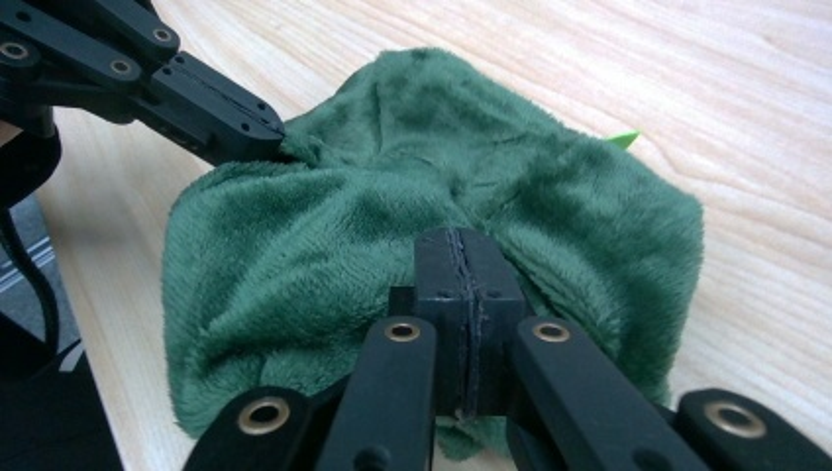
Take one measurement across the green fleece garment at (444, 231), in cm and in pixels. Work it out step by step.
Actual size ≈ 13.0 cm
Edge pixels: (165, 252), (701, 213)
Size in pixels = √((701 − 165)² + (252 − 213)²) = 537 px
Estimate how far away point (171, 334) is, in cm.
9.3
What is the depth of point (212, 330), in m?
0.091
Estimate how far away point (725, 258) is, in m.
0.164
